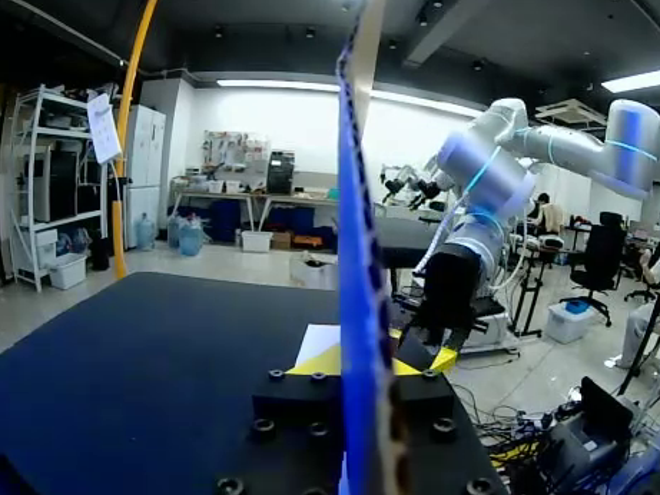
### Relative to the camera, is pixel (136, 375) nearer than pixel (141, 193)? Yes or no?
yes

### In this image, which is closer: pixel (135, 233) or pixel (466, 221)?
pixel (466, 221)

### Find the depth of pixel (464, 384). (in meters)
1.46

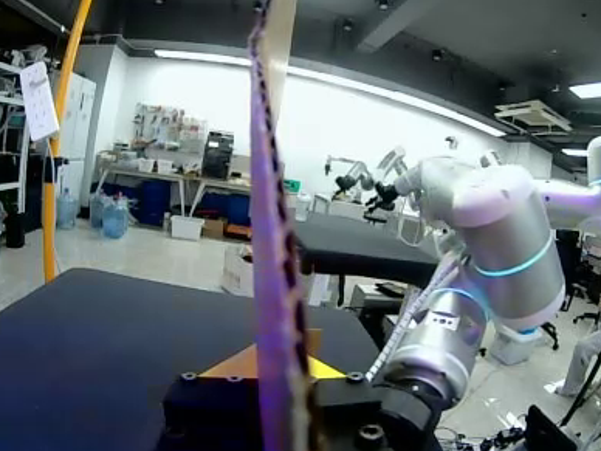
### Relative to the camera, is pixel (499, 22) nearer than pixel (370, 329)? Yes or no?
no

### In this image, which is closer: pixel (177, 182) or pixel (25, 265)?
pixel (25, 265)

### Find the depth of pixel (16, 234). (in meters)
2.29

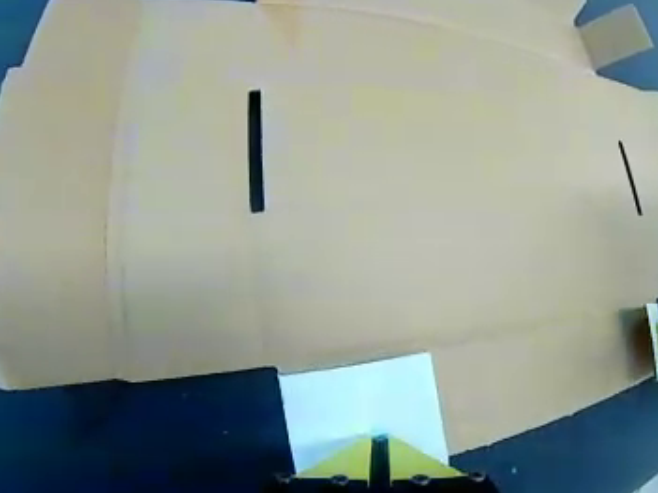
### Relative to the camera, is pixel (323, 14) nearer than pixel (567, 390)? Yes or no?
no

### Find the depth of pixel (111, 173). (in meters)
0.11

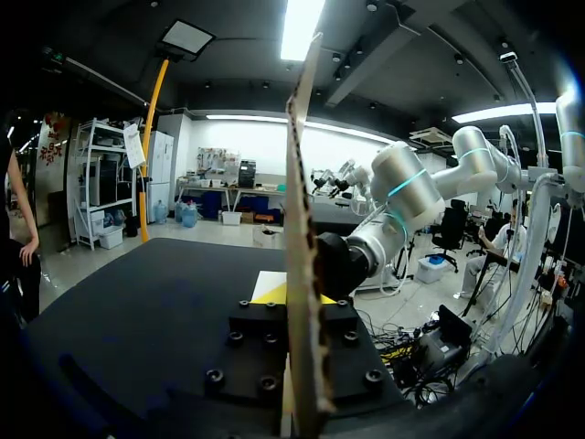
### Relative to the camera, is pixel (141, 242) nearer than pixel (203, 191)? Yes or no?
yes

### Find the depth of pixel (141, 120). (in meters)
2.44

